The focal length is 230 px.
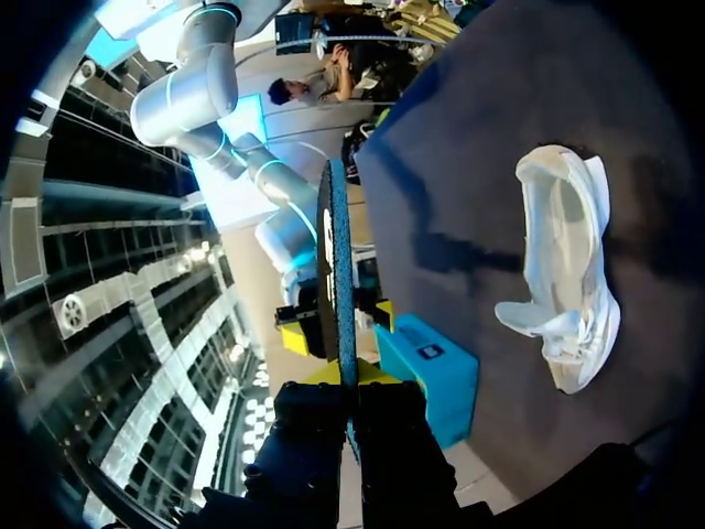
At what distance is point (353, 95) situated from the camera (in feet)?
5.17

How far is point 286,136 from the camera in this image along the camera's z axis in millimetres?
1775

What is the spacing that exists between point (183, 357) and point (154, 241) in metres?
2.65

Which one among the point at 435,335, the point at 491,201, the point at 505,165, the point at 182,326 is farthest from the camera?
the point at 182,326

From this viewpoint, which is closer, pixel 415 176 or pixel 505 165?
pixel 505 165

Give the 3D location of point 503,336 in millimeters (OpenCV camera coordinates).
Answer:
(283, 124, 351)

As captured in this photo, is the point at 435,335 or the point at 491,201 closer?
the point at 491,201

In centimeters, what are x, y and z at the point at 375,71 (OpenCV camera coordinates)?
(17.9, -146.4, 124.6)

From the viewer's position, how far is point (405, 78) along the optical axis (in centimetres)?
137.2

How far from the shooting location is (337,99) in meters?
1.56

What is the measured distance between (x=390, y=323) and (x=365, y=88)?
195.9cm

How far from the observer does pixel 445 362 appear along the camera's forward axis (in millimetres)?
469

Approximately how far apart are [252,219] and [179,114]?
2107 millimetres

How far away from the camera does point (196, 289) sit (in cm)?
524.2

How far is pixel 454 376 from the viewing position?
1.397 ft

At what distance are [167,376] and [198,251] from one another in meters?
3.53

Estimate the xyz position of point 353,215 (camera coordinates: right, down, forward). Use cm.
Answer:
(2.3, -55.9, 235.2)

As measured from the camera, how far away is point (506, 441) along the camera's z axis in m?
0.33

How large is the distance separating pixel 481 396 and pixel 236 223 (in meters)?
2.38

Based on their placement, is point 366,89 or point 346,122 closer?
point 366,89

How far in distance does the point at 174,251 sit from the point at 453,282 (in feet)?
20.16

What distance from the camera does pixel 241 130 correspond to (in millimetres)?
1363

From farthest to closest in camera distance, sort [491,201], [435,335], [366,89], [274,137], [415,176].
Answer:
[274,137] > [366,89] > [435,335] > [415,176] > [491,201]
